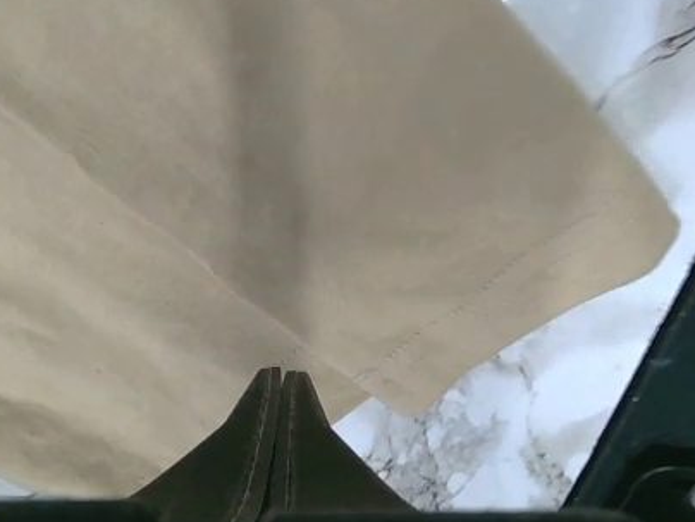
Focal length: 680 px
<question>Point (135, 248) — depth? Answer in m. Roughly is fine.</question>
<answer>0.18 metres.</answer>
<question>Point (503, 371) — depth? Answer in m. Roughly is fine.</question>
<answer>0.21 metres.</answer>
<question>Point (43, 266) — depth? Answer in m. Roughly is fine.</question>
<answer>0.18 metres.</answer>
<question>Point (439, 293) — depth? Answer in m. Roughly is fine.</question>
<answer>0.18 metres.</answer>
